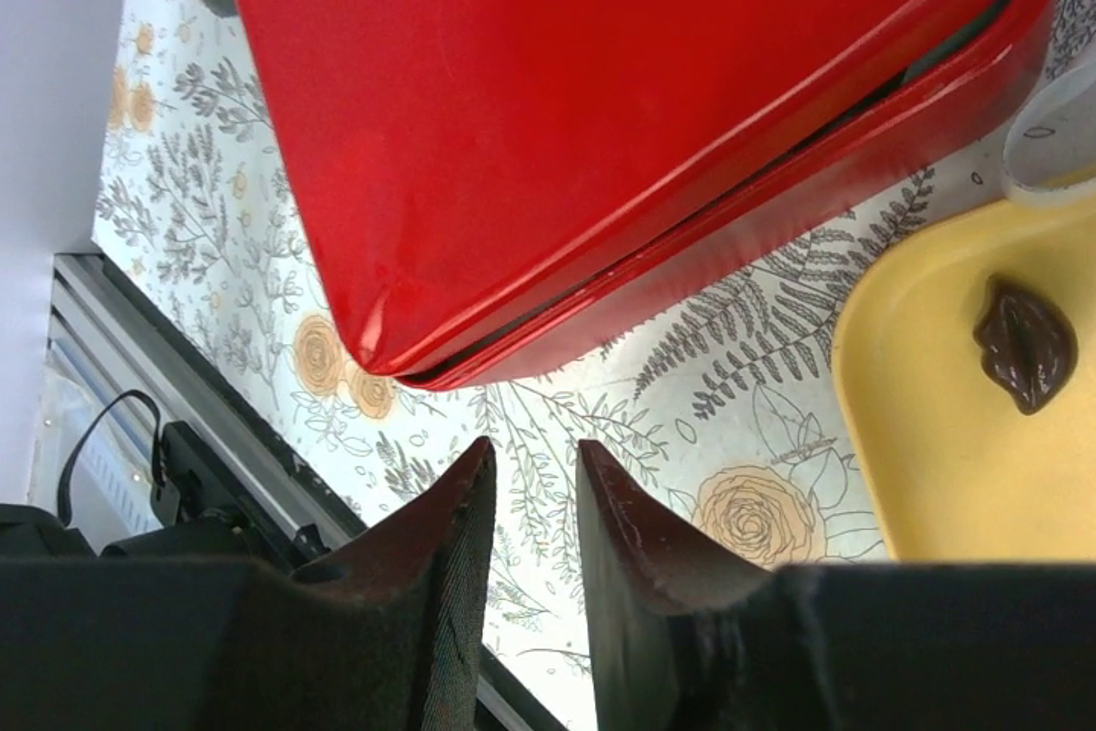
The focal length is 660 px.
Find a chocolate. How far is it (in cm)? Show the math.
Position in the image: (1025, 335)
Edges: (988, 309), (1064, 385)
Apparent size = √((1064 - 988)² + (385 - 309)²) = 107 px
Real size ≈ 2.3 cm
Distance from the camera = focal length · real size / apparent size = 660 · 2.3 / 107 = 14.2 cm
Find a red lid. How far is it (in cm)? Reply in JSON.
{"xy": [509, 133], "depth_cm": 15.3}
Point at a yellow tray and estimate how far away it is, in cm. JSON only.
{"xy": [997, 483], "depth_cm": 16.1}
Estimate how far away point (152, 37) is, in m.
0.381
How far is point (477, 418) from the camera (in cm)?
26.2
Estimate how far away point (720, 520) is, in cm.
20.7
